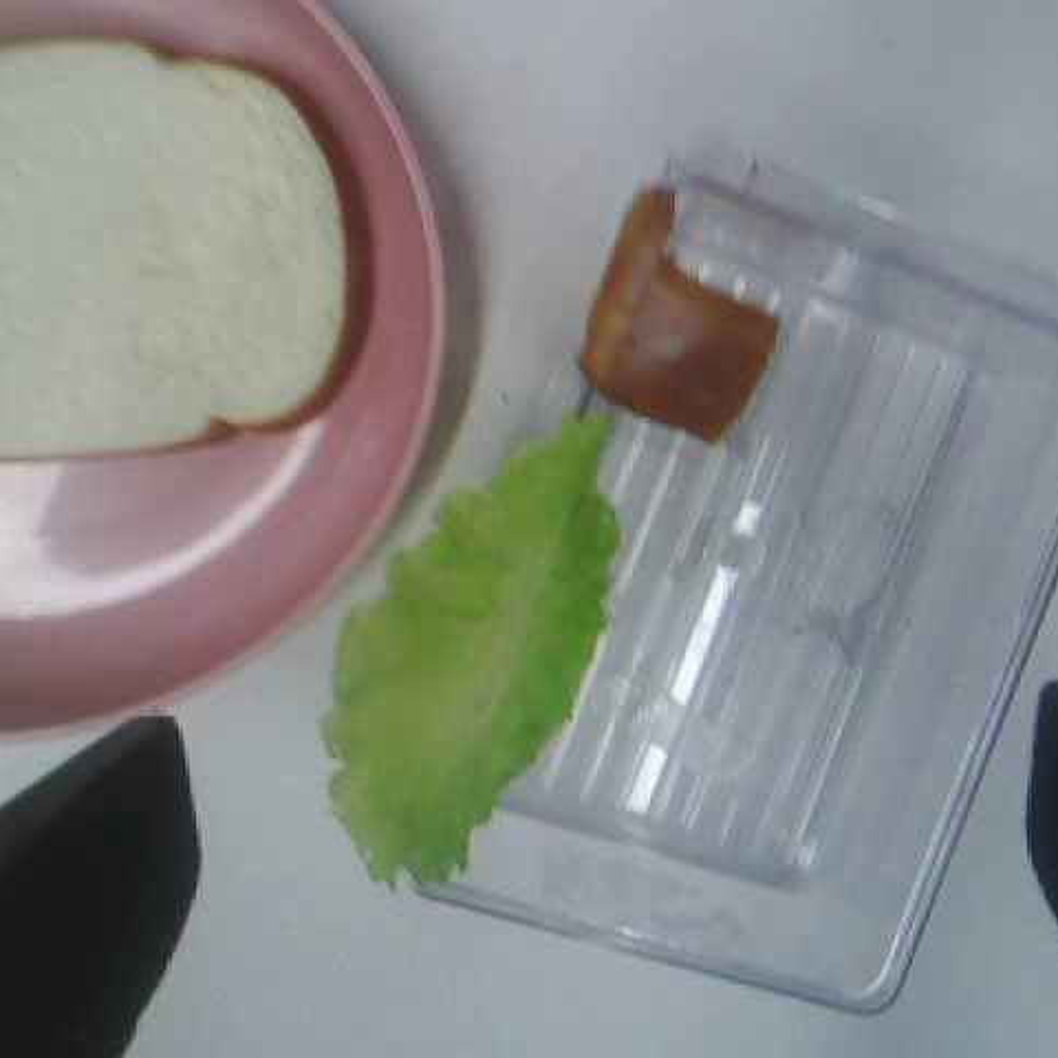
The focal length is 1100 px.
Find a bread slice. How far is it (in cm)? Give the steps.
Location: (120, 258)
Endpoints: (119, 42), (119, 450)
Apparent size = 450 - 42 = 408 px
True size ~ 9.7 cm
Depth = focal length * true size / apparent size = 1100 * 9.7 / 408 = 26.2 cm
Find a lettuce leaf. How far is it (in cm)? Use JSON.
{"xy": [457, 673], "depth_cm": 24.1}
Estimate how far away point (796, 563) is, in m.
0.326
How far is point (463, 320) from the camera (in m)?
0.304
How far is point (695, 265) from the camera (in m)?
0.316
